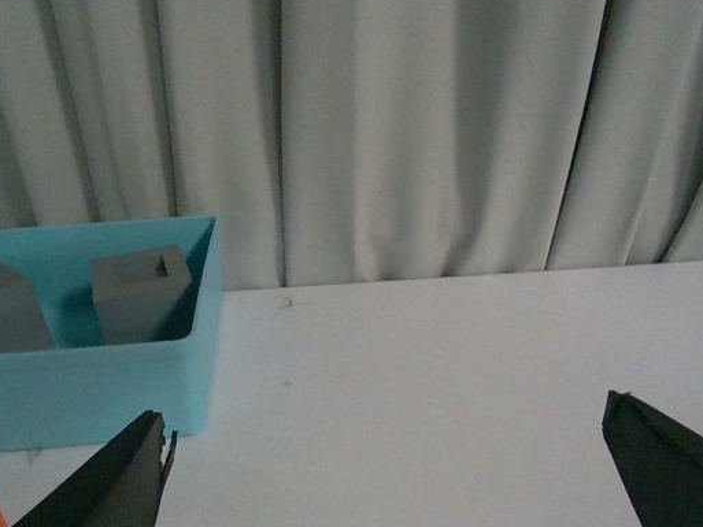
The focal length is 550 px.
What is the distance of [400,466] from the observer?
0.419m

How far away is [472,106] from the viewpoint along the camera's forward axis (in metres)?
0.567

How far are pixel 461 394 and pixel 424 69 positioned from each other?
31.1cm

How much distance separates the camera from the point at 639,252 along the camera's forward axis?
2.296ft

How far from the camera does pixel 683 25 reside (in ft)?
1.754

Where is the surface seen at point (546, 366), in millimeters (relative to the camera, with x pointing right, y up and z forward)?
(186, -99, 530)

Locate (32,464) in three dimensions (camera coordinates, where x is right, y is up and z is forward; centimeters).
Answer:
(-25.5, -16.1, 41.1)

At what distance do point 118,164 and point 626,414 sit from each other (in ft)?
1.810

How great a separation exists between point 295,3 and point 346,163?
0.155 metres

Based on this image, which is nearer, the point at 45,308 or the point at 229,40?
the point at 229,40

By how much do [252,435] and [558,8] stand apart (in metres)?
0.464

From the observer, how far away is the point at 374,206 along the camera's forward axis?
614mm

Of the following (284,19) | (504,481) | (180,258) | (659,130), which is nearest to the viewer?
(504,481)

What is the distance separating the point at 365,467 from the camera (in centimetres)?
41.8

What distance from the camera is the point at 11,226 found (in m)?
0.586

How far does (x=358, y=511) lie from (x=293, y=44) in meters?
0.395

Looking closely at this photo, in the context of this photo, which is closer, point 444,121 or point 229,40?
point 229,40

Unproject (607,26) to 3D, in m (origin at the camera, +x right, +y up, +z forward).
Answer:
(0.241, 0.223, 0.539)

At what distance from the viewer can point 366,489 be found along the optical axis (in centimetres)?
40.0

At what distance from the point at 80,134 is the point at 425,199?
369 mm

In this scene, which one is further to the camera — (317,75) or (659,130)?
(659,130)

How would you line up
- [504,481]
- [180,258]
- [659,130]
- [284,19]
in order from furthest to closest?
[659,130] > [180,258] > [284,19] > [504,481]

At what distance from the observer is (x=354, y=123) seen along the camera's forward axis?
53.9cm
